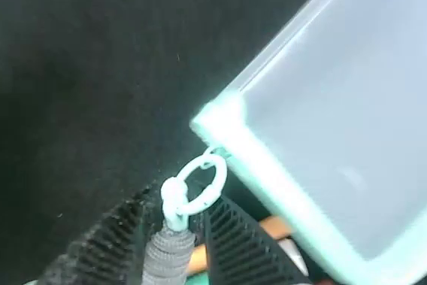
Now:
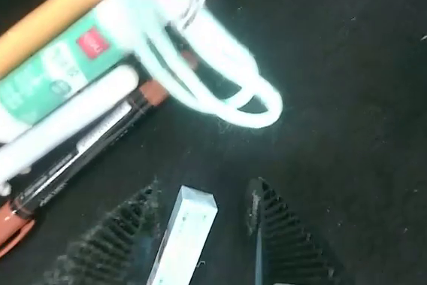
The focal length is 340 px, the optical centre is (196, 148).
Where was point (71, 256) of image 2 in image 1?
on the gripper
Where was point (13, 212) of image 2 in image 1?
out of view
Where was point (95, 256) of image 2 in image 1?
on the gripper
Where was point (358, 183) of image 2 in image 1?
out of view
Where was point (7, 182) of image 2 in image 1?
out of view
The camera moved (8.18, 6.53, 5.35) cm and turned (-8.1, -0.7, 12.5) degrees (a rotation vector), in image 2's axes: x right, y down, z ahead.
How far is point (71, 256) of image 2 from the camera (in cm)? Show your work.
In image 1: it moves with the camera, so can't triangulate
Depth ~ 9.3 cm
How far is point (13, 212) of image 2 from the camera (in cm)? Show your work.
In image 1: out of view, so can't triangulate
Depth ~ 14.4 cm
